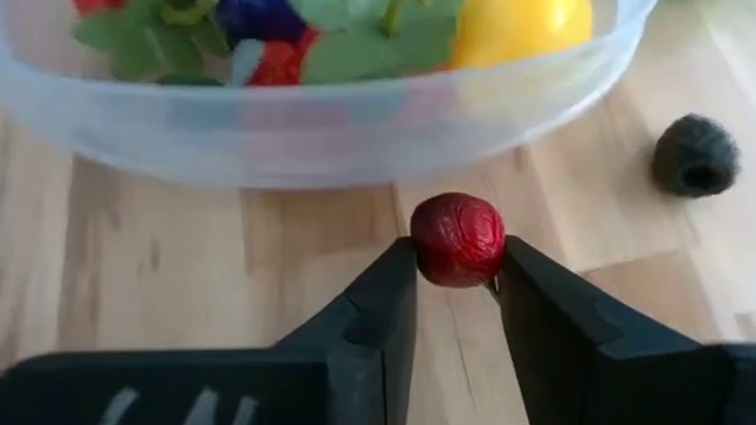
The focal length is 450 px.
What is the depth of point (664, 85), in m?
0.163
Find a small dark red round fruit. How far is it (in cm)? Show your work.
Location: (457, 240)
Edges: (457, 192), (457, 288)
Size in the image = 288 - 192 = 96 px
Actual size ≈ 2.2 cm
Depth = focal length · actual size / size in the image = 450 · 2.2 / 96 = 10.3 cm
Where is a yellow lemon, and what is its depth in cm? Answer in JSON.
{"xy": [520, 4], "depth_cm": 10.6}
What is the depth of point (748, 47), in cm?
17.6
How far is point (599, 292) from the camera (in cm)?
7.5
